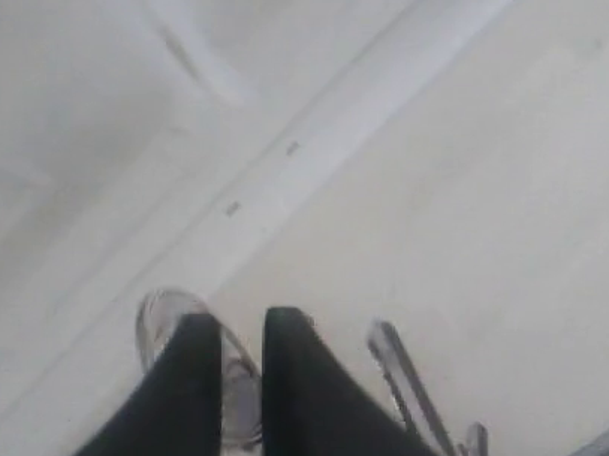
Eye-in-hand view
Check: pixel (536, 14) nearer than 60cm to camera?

yes

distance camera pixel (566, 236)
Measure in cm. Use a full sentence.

Pixel (566, 236) sits 25.2cm from the camera.

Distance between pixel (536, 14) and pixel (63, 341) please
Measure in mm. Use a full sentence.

Taking depth into account, pixel (536, 14) and pixel (63, 341) are 209mm apart.

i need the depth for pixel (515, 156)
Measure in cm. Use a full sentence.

The camera is separated from pixel (515, 156) by 26.0cm.

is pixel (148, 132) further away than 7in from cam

yes

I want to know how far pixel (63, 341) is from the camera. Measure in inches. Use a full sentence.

The camera sees pixel (63, 341) at a depth of 10.8in.

